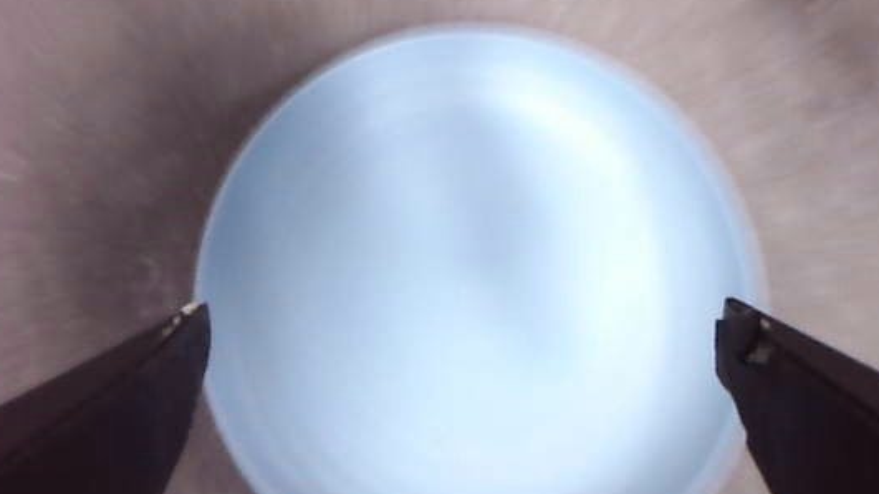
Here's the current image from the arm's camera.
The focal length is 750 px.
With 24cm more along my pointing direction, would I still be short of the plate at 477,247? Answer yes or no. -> No
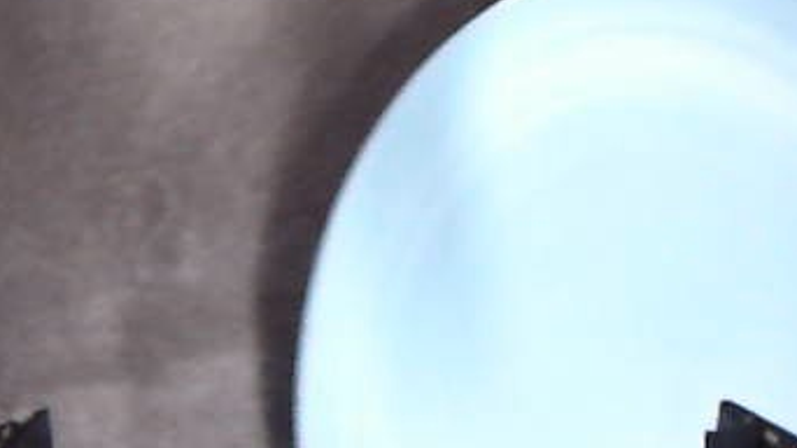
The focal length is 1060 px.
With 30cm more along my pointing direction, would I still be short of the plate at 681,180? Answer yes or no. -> No
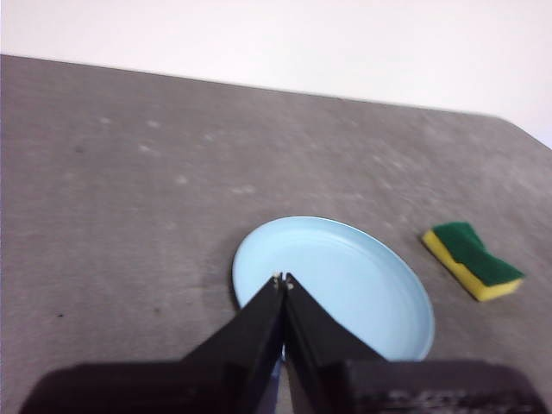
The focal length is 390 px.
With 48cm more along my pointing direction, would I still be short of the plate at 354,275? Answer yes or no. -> No
